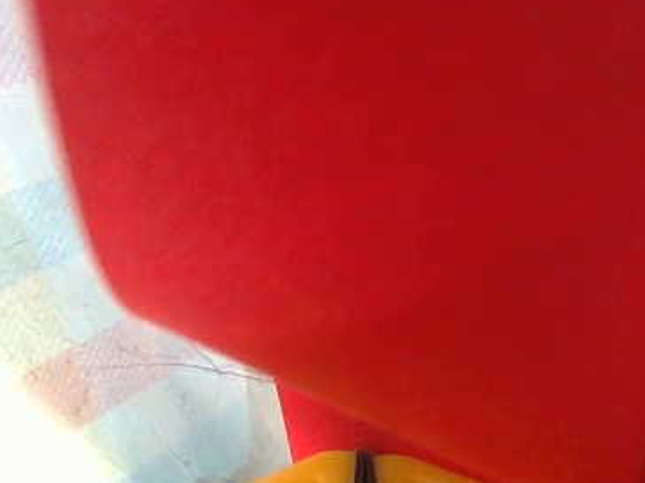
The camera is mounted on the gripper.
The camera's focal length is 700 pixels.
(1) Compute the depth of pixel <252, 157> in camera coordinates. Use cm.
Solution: It's roughly 8.4 cm from the lens.
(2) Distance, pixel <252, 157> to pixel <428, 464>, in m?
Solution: Around 0.042 m.
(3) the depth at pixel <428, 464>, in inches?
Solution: Somewhere near 3.3 in.
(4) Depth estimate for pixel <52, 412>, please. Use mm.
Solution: It's about 212 mm away.
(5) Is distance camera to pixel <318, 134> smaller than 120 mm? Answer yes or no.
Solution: Yes.
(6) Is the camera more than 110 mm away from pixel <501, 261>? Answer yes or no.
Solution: No.
